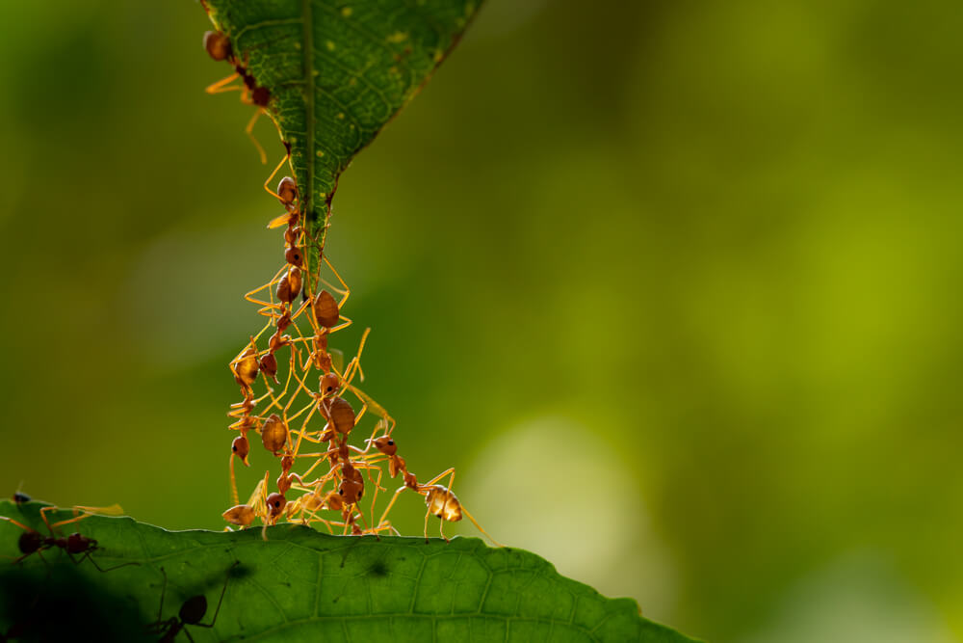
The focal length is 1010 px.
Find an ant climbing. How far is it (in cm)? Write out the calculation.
Location: (240, 71)
Edges: (212, 31), (267, 161)
Apparent size = sqrt((267 - 212)**2 + (161 - 31)**2) = 141 px
Physical size ~ 1.1 cm
Depth = focal length * physical size / apparent size = 1010 * 1.1 / 141 = 7.9 cm
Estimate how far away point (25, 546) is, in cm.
8.5
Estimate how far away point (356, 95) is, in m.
0.076
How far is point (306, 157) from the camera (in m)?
0.080
